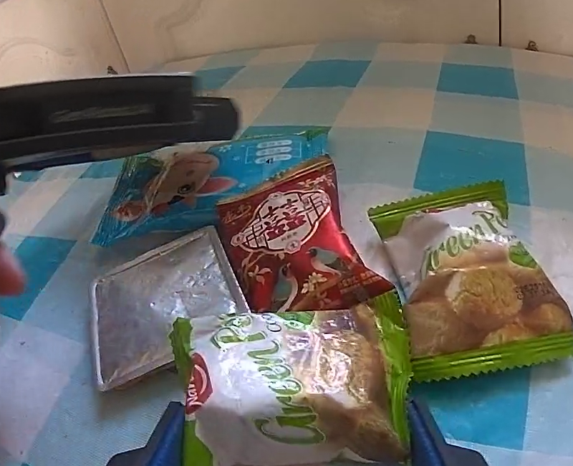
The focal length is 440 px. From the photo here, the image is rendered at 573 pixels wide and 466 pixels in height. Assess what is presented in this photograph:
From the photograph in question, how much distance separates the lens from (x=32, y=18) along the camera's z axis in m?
0.465

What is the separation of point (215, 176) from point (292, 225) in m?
0.068

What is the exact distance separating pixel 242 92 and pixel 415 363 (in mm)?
260

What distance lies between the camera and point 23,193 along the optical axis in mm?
301

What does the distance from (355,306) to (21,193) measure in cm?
28.9

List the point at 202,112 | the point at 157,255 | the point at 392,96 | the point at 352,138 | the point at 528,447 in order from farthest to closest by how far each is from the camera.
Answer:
the point at 392,96, the point at 352,138, the point at 157,255, the point at 202,112, the point at 528,447

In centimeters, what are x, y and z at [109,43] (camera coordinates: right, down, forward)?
(-20.9, -23.2, 46.5)

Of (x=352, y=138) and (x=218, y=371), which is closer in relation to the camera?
(x=218, y=371)

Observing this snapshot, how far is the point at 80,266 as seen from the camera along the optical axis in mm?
211

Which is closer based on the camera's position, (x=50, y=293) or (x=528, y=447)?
(x=528, y=447)

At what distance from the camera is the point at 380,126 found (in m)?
0.249

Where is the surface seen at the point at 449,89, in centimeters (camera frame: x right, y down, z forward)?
(10.7, -10.0, 27.3)

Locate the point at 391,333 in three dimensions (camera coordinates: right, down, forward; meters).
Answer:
(0.031, 0.029, 0.126)

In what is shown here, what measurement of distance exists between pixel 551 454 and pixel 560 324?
42 mm

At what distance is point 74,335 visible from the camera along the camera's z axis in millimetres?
176

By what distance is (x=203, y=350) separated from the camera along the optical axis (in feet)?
0.391

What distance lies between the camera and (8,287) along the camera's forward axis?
138 millimetres

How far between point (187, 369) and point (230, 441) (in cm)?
2.3

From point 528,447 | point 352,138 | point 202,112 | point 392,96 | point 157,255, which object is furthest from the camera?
point 392,96

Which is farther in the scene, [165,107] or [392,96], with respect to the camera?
[392,96]

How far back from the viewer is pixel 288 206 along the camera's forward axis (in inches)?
6.92

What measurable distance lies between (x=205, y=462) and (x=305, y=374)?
37mm

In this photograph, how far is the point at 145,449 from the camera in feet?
0.295
